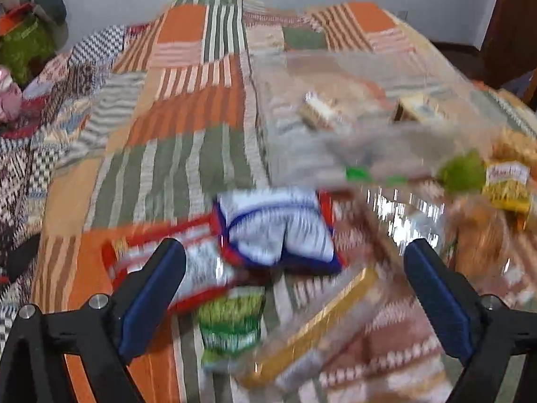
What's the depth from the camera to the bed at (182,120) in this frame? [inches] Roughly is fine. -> About 14 inches.
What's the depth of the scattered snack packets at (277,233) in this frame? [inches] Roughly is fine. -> About 8 inches.
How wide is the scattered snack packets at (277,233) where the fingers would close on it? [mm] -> About 87 millimeters.
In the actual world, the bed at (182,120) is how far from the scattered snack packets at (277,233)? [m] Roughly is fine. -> About 0.24 meters.
